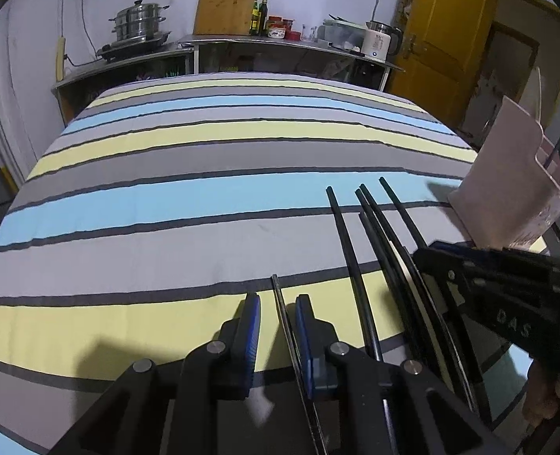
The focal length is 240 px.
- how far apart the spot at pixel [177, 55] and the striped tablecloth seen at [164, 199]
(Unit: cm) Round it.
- 106 cm.
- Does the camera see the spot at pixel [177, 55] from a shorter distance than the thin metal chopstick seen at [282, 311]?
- No.
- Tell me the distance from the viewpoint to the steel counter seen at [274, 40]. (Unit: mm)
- 925 mm.
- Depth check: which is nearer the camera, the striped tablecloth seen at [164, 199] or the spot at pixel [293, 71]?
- The striped tablecloth seen at [164, 199].
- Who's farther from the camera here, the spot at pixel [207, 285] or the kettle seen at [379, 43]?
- The kettle seen at [379, 43].
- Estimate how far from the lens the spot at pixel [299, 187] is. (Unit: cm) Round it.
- 19 cm.
